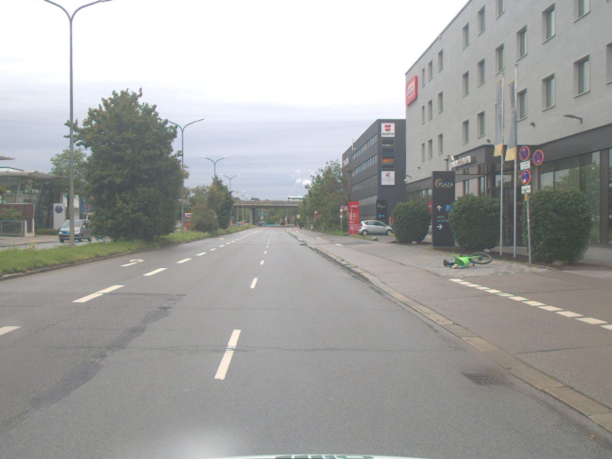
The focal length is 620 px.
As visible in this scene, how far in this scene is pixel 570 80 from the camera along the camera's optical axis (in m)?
27.6

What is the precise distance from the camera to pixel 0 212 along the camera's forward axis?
212 feet

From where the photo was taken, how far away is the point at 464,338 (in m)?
8.35

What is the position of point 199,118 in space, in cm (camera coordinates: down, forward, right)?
(-965, 5607, -974)

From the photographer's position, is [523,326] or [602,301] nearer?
[523,326]

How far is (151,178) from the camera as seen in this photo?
37144mm

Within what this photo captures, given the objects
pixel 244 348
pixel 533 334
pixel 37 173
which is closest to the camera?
pixel 244 348

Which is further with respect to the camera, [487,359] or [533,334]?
[533,334]

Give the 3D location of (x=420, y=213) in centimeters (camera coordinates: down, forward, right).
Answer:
(-98, 3898, 717)

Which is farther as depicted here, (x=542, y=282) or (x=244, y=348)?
(x=542, y=282)

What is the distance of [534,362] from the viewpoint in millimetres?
6930

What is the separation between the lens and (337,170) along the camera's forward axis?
74.7 metres

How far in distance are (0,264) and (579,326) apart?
567 inches

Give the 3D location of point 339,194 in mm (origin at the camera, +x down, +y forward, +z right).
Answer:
(-4257, 79262, 4341)

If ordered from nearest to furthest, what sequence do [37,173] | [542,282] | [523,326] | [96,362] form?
[96,362], [523,326], [542,282], [37,173]

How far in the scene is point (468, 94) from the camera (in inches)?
1645

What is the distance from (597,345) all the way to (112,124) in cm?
2907

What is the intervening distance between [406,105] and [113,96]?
115 ft

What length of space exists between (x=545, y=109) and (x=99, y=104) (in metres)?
22.7

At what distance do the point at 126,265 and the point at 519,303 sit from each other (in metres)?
14.5

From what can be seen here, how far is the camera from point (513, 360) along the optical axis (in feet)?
23.2

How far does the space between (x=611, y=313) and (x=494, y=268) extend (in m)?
7.63

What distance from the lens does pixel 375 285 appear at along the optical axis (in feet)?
50.2
